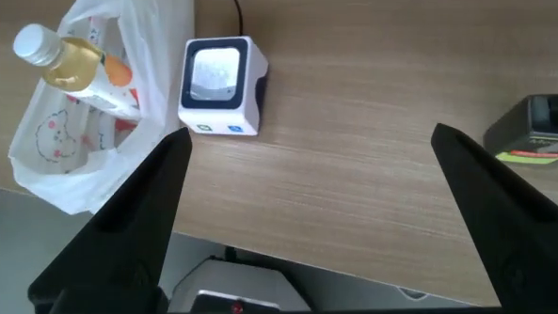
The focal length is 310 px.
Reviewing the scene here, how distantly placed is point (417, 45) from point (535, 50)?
13.5 centimetres

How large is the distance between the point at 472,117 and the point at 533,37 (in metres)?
0.129

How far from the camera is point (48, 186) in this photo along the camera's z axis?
36.7 cm

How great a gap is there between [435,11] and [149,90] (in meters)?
0.397

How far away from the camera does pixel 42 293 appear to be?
6.3cm

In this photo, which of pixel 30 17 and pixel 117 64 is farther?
pixel 30 17

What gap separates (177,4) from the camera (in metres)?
0.462

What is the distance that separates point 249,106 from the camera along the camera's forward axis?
38.9cm

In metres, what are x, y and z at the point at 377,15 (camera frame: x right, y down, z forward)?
(0.139, -0.199, 0.424)

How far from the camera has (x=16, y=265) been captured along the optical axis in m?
1.353

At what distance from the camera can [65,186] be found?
0.366 meters

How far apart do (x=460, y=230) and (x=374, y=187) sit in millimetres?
102

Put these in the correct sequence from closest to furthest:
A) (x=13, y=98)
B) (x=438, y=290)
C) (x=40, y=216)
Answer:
(x=438, y=290)
(x=13, y=98)
(x=40, y=216)

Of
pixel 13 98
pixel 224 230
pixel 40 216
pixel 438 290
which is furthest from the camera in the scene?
pixel 40 216

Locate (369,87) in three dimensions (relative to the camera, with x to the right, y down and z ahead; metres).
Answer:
(0.118, -0.091, 0.398)

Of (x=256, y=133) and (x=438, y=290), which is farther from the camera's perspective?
(x=256, y=133)

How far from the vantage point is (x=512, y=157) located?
32.2 cm

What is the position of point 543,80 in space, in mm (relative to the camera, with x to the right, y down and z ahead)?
(310, -90, 350)

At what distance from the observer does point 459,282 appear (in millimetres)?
320

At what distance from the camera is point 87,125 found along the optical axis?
478 mm

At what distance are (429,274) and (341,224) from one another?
4.19 inches

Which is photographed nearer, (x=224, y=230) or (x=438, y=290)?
(x=438, y=290)

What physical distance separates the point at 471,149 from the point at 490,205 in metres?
0.022
